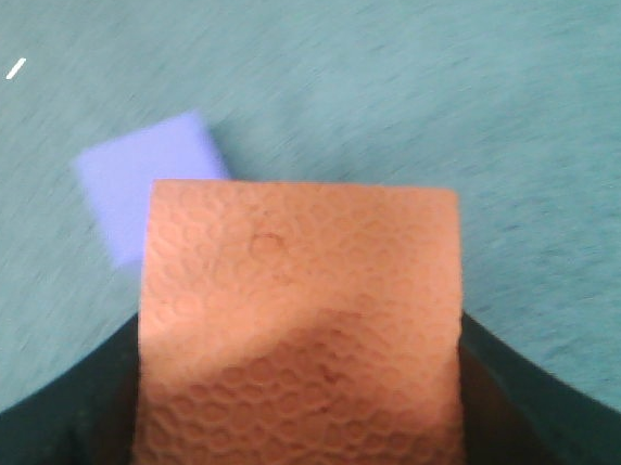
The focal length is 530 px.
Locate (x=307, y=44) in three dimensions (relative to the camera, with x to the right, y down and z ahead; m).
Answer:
(-0.002, -0.119, 0.334)

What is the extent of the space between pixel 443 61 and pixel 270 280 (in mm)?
272

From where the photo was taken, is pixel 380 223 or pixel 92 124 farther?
pixel 92 124

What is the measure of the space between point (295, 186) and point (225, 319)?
2.8 cm

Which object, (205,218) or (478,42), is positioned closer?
(205,218)

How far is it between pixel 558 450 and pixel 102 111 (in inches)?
12.53

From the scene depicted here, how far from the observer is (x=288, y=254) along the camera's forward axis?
0.324ft

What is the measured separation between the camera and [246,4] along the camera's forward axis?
34.3 centimetres

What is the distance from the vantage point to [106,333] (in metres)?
0.289

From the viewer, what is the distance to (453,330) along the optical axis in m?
0.098

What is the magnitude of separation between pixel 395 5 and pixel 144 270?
299 mm

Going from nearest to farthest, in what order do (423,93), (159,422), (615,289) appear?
(159,422) → (615,289) → (423,93)

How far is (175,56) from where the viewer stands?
33.4 cm

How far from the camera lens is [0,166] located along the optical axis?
12.49 inches

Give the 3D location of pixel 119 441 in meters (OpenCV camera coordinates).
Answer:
(-0.030, 0.033, 0.085)

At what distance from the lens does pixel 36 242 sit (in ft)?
0.998

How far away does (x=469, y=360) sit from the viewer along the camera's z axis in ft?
0.305

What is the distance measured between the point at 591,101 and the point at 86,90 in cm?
30.5

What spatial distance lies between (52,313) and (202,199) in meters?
0.234

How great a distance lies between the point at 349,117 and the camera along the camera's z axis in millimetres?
319

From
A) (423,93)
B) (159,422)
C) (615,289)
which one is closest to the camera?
(159,422)

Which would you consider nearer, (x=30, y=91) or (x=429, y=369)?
(x=429, y=369)

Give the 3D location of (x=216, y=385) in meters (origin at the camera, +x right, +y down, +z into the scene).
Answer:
(-0.016, 0.026, 0.093)
